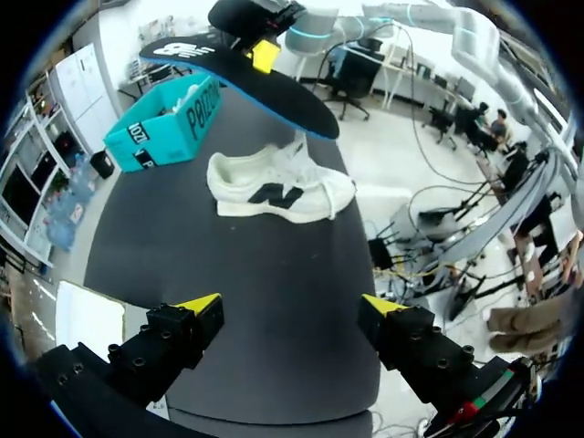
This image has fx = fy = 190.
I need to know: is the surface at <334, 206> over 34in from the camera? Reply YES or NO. NO
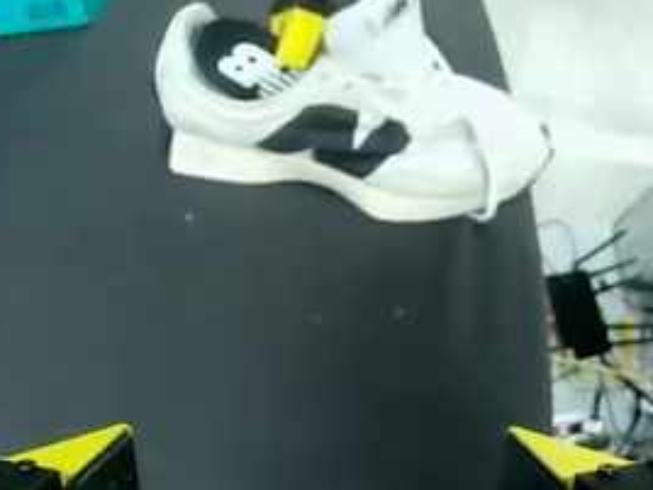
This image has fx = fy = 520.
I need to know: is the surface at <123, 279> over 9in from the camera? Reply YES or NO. YES
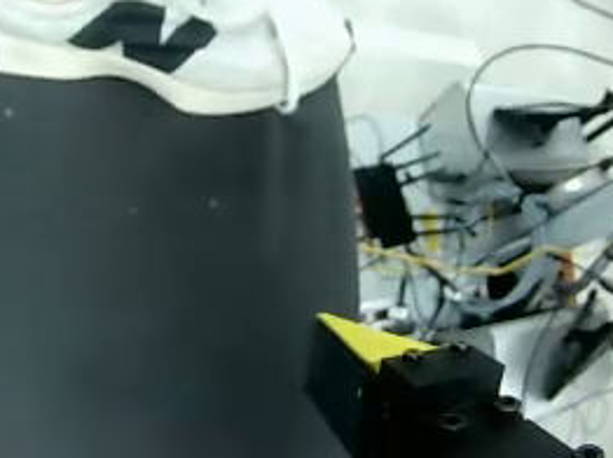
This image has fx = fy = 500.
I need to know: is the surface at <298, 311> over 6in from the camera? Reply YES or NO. YES
